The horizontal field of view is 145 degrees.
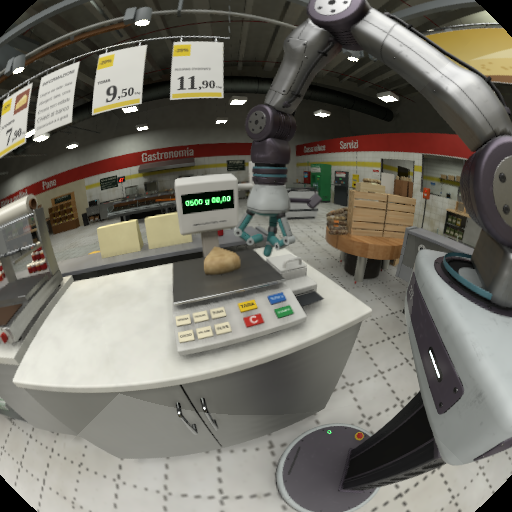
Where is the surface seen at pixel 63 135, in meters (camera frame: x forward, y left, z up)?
(5.642, 9.860, 6.172)

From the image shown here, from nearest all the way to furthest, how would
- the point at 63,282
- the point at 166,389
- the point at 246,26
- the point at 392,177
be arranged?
1. the point at 166,389
2. the point at 63,282
3. the point at 392,177
4. the point at 246,26

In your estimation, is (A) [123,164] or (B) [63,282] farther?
(A) [123,164]

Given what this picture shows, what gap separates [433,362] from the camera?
104mm

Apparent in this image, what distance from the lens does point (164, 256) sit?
1140 millimetres

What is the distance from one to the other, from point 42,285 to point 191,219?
85.0 centimetres

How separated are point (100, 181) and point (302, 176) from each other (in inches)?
429.75

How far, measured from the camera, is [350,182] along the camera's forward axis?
7605mm

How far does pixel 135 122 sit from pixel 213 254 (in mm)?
10855

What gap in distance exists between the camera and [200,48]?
0.68 meters

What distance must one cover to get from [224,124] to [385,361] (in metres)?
11.09

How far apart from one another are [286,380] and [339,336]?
223 millimetres

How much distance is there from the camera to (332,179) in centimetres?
860.3

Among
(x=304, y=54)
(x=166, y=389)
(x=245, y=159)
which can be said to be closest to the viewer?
(x=304, y=54)

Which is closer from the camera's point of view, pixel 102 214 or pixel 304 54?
pixel 304 54

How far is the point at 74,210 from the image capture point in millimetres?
7159

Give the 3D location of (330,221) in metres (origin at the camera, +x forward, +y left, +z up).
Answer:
(2.368, -0.920, 0.426)

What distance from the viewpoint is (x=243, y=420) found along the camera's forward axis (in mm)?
599

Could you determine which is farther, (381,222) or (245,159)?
(245,159)

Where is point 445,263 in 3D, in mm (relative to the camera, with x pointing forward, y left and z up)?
(155, -210, -8)

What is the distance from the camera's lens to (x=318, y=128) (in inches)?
420.03

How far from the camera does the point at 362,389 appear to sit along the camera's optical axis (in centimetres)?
105.9

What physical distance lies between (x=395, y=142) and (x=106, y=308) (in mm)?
8036
